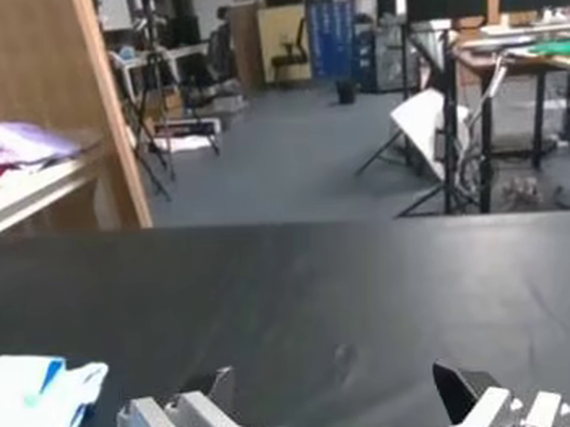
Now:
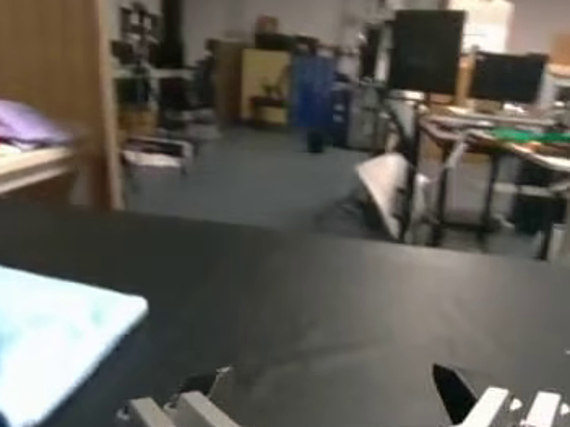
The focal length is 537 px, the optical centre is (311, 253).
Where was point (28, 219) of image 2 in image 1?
[32, 256]
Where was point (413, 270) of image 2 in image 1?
[457, 246]
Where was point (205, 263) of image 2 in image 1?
[215, 280]
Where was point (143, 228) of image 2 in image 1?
[151, 244]
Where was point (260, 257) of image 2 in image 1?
[276, 260]
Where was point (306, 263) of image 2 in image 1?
[328, 260]
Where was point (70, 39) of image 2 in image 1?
[64, 43]
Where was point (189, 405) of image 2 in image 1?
on the gripper
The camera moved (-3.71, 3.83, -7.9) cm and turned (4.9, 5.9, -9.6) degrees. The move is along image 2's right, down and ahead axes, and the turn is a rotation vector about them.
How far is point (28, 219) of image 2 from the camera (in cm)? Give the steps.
Match in image 1: (32, 256)
Lens distortion: small
With the camera's turn undone = (32, 256) rotated by (-4.9, -5.9, 9.6) degrees = (-43, 249)
Parallax in x = -43 - 28 = -71 px
Pixels from centre = -43 - 311 = -354 px
Depth = (focal length * move right - pixels from centre * move ahead) / parallax = (537 * (-3.71) - (-354) * (-7.9)) / (-71) = (-1992.27 - 2796.6) / (-71) = -4788.87 / (-71) = 67.4 cm
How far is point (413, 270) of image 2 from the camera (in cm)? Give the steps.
Match in image 1: (457, 246)
Lens distortion: small
With the camera's turn undone = (457, 246) rotated by (-4.9, -5.9, 9.6) degrees = (395, 311)
Parallax in y = 311 - 270 = 41 px
Pixels from centre = 311 - 253 = 58 px
Depth = (focal length * move down - pixels from centre * move ahead) / parallax = (537 * 3.83 - 58 * (-7.9)) / 41 = (2056.71 - (-458.2)) / 41 = 2514.91 / 41 = 61.3 cm
